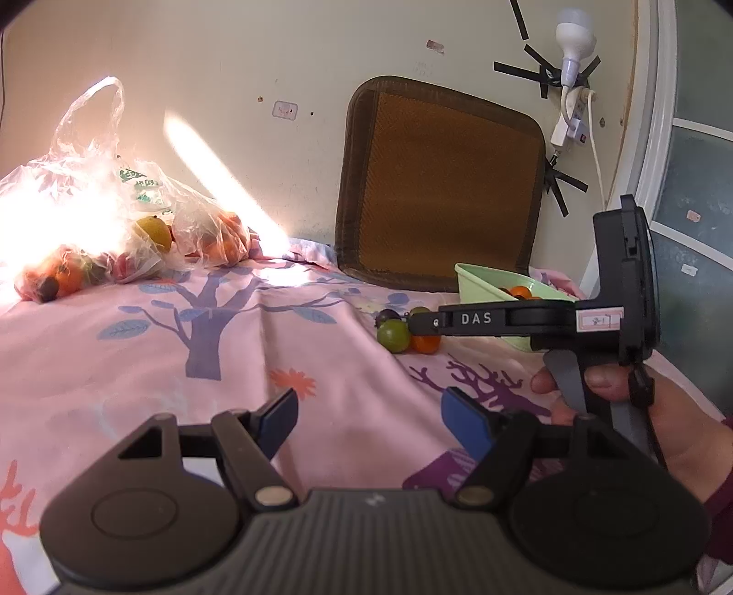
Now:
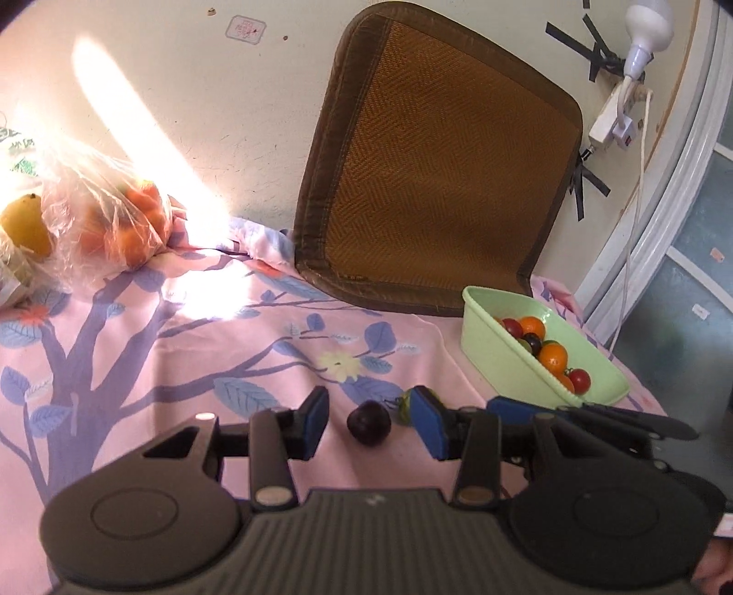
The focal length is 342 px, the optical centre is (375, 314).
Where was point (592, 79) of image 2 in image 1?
[544, 96]
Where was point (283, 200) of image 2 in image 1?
[325, 225]
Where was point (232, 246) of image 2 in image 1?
[293, 256]
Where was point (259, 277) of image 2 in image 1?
[314, 271]
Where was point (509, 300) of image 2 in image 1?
[500, 276]
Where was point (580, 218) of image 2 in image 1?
[564, 214]
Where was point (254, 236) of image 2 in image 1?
[308, 248]
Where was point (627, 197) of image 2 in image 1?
[608, 189]
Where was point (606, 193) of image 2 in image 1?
[584, 189]
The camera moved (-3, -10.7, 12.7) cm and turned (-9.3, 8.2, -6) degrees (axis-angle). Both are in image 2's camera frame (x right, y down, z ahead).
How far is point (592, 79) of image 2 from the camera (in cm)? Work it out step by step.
Same point in image 1: (544, 96)
Lens distortion: too large to triangulate
Depth ≈ 35.2 cm
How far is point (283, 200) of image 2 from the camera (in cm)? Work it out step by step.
Same point in image 1: (325, 225)
Lens distortion: too large to triangulate
Depth ≈ 34.0 cm
